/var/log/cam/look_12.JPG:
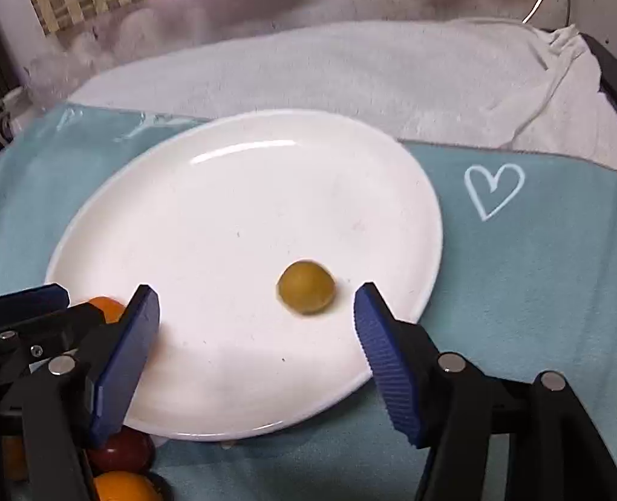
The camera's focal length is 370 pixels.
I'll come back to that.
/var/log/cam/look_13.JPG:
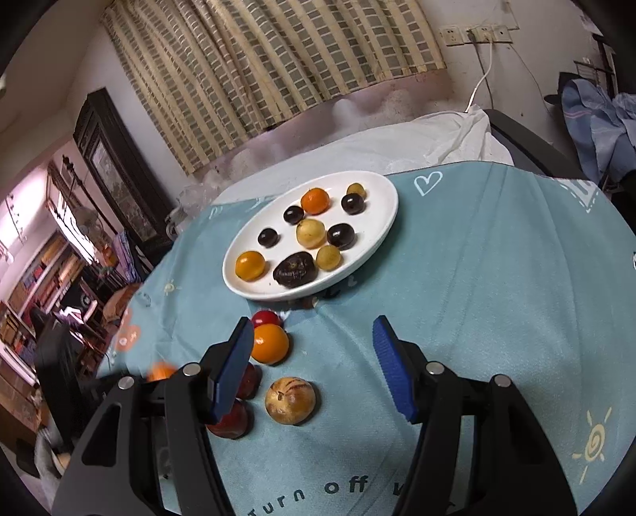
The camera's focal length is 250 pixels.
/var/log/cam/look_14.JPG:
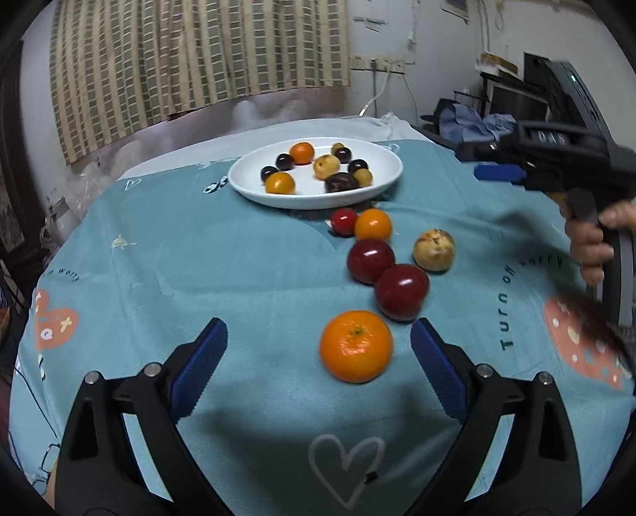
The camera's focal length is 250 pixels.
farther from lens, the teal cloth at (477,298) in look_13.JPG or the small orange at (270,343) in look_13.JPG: small orange
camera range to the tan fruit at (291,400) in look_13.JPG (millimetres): 156
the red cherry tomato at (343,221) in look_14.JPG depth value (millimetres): 246
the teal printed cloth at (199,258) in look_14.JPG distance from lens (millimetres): 238
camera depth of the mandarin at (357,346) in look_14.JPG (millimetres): 127
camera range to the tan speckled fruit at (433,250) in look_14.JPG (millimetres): 197
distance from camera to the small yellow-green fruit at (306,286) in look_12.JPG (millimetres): 186
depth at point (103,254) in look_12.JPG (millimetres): 254
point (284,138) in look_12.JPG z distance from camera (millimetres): 291
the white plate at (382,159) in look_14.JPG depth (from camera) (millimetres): 374
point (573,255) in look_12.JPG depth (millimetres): 169
